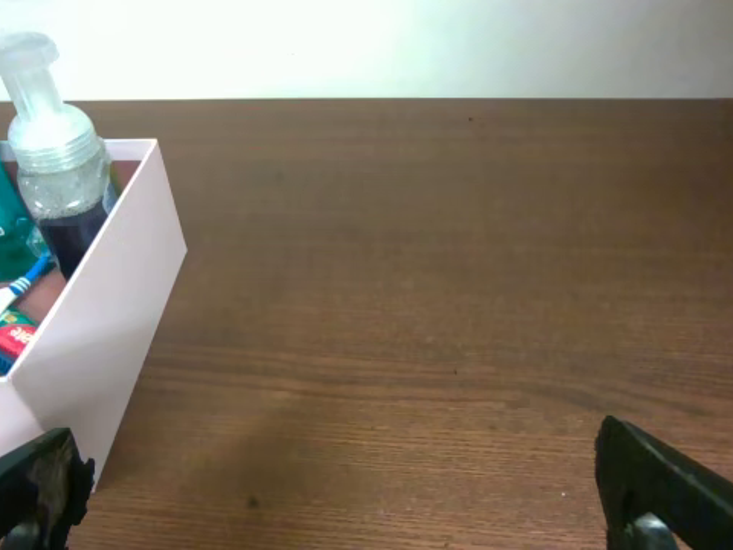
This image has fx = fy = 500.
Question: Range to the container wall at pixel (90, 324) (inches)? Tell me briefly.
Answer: From the lens, the container wall at pixel (90, 324) is about 8.8 in away.

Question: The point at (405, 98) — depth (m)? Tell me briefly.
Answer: The distance from the camera to the point at (405, 98) is 0.592 m.

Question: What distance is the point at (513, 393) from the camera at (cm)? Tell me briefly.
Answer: In this image, the depth of the point at (513, 393) is roughly 28.7 cm.

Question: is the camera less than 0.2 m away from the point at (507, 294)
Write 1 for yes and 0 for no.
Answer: 0

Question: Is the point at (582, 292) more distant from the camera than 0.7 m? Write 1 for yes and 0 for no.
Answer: 0

